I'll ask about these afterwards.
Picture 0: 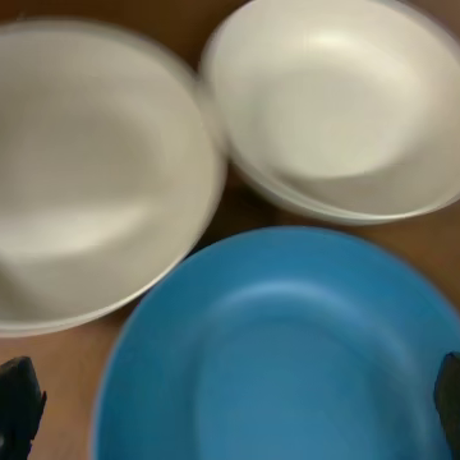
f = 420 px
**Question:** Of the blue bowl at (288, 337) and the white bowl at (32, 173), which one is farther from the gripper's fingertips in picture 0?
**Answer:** the white bowl

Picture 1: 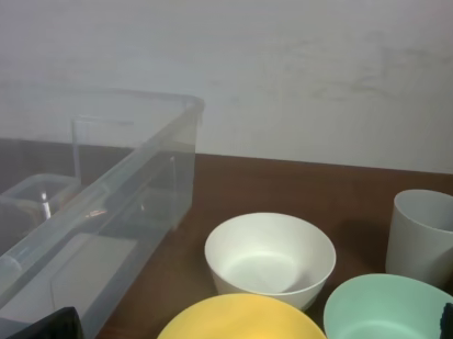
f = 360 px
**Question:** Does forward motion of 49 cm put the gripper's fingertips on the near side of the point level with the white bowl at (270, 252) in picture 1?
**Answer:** no

